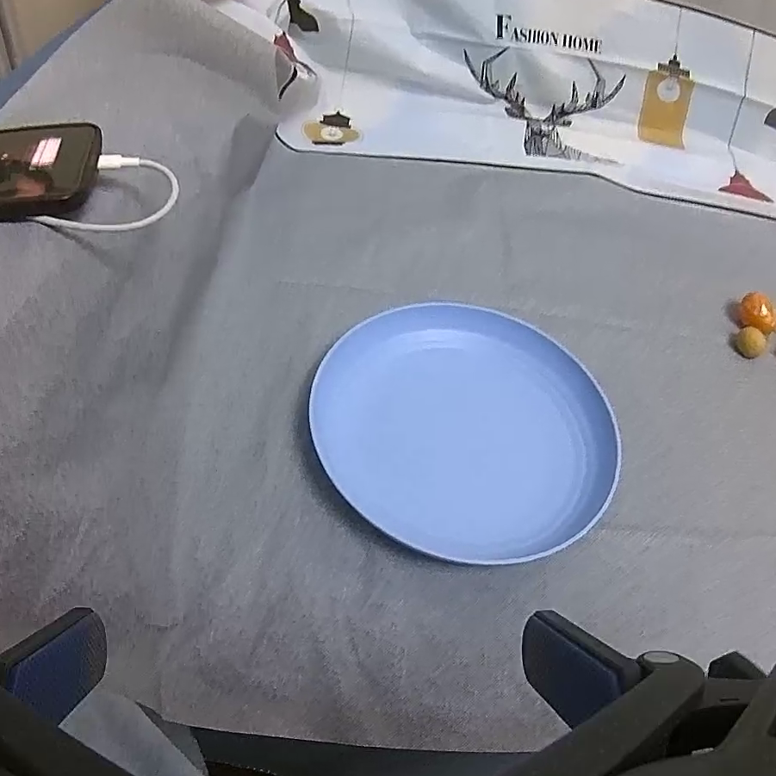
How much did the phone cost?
Can't tell from the photo
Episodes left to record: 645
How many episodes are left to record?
There are 645 episodes left to record.
width of the plate @ column 464, row 437 (cm)? No need to be exact.
I'd put it at 20 centimetres.
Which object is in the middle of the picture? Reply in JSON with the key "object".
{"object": "plate"}
For my depth test, please say which of the cloth @ column 10, row 402 and the plate @ column 464, row 437 is the farther object.
The plate, it's more distant.
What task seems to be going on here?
Possibly putting small items on a plate
